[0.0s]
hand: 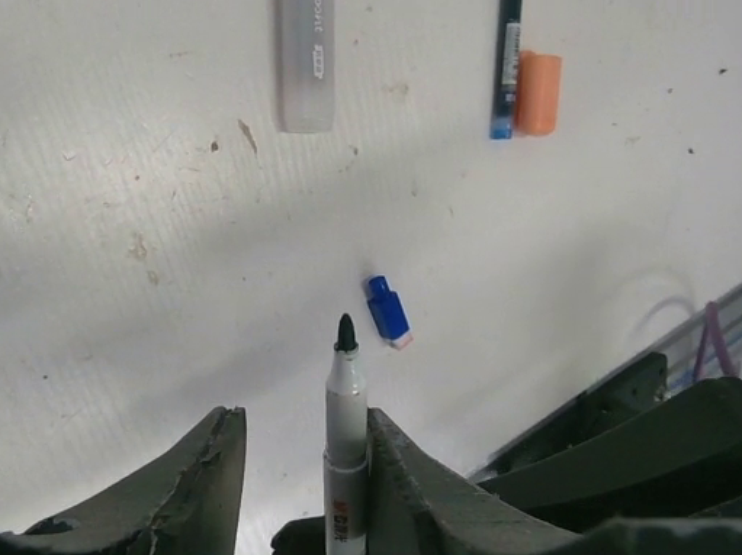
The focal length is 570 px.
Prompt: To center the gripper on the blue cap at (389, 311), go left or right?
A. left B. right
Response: B

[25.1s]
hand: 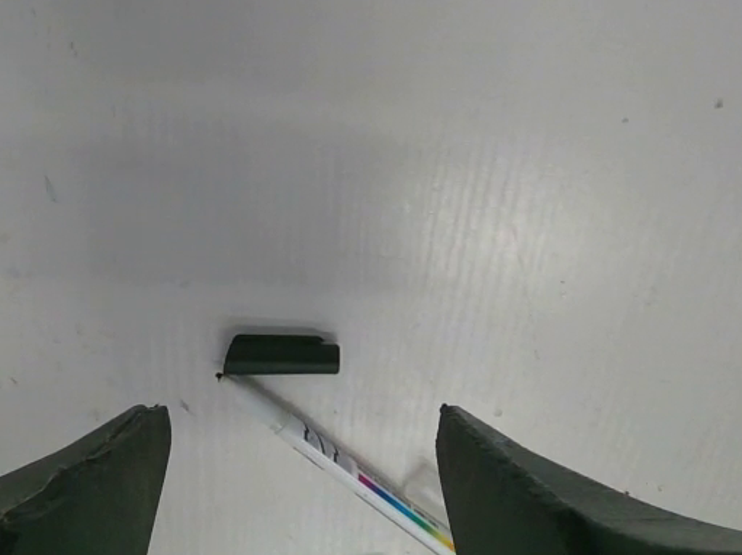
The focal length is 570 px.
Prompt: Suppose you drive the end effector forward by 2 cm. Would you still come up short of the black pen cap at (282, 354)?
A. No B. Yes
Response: B

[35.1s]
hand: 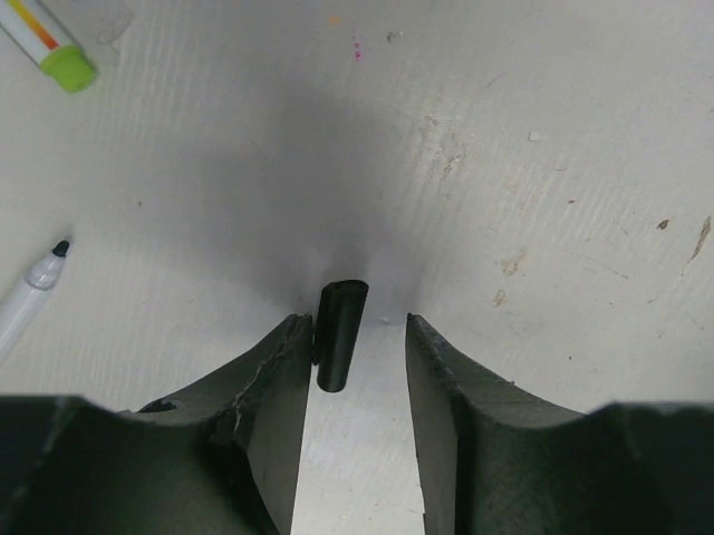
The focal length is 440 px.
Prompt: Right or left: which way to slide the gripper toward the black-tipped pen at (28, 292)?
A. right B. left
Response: B

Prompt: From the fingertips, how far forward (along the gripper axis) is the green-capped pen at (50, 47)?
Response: 2.8 cm

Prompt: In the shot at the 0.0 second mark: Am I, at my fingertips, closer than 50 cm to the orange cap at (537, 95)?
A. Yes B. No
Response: A

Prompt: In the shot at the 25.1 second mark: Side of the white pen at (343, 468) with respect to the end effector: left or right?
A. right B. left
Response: A

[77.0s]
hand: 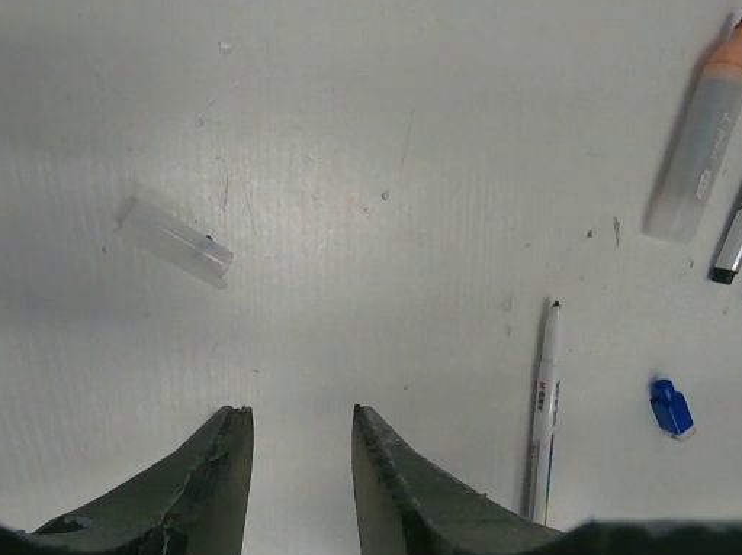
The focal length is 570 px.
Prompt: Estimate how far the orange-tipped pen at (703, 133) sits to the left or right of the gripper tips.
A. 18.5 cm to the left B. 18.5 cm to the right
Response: B

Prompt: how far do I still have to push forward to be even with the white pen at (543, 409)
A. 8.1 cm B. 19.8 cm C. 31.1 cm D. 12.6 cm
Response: A

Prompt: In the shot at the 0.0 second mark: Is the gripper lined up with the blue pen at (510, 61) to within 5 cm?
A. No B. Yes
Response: A

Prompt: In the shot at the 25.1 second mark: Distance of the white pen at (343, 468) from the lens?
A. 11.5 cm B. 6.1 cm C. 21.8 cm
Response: C

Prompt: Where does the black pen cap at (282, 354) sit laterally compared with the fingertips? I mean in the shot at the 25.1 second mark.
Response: 0.7 cm to the left

